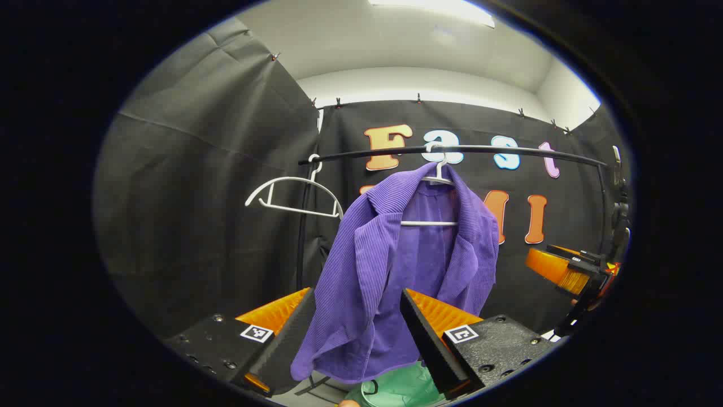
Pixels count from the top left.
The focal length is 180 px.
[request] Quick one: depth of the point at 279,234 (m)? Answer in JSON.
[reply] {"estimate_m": 0.704}
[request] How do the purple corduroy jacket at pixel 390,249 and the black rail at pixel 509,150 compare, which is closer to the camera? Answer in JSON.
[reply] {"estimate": "purple corduroy jacket"}
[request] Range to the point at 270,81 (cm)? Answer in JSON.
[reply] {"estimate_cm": 54.1}
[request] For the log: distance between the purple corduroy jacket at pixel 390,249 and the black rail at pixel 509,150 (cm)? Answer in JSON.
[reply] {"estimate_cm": 34.5}
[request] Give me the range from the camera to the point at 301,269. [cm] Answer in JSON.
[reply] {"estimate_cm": 45.7}
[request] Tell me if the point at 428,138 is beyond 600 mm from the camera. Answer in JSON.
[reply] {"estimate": true}
